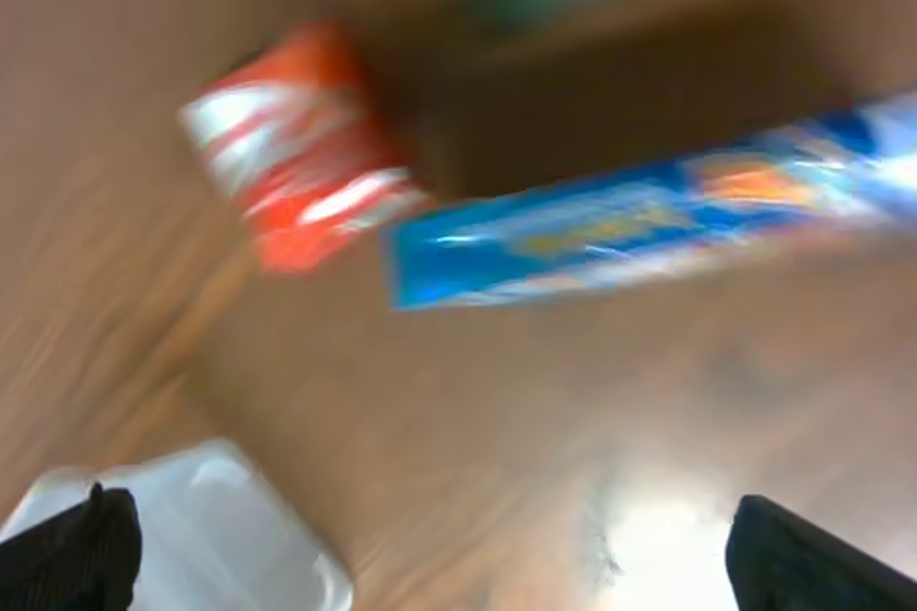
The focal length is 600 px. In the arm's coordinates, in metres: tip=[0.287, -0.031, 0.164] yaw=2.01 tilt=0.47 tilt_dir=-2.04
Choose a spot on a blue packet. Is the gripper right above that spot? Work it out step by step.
Blue packet: at (678, 199)
Spot straight below the gripper: (553, 377)
Gap right in the image ≈ 0.040 m
Gap up in the image ≈ 0.061 m
Image right, in the arm's axes = (cos(yaw), sin(yaw)) = (cos(2.01), sin(2.01)) = (-0.425, 0.905)
Image up, in the arm's axes = (-sin(yaw), cos(yaw)) = (-0.905, -0.425)
Move = gap right · image right + gap up · image up = 0.040 · (-0.425, 0.905) + 0.061 · (-0.905, -0.425) = (-0.072, 0.010) m
Goal = tip + move = (0.287, -0.031) + (-0.072, 0.010) = (0.215, -0.021) m
Distance to move = √((-0.072)² + 0.010²) = 0.073 m
Lined up (within 0.02 m)? 0.073 ≥ 0.02, so no
